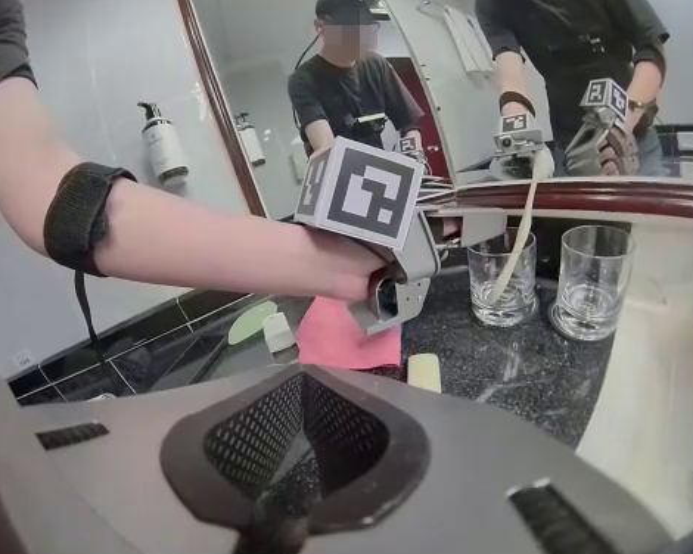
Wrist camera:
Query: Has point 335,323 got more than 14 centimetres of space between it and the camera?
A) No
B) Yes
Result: B) Yes
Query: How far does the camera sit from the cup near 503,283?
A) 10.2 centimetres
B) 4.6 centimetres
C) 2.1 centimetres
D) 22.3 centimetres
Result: D) 22.3 centimetres
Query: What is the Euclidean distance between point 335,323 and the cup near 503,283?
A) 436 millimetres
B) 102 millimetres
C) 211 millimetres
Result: C) 211 millimetres
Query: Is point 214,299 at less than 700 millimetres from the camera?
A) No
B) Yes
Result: B) Yes
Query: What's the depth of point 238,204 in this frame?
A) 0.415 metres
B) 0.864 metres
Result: A) 0.415 metres
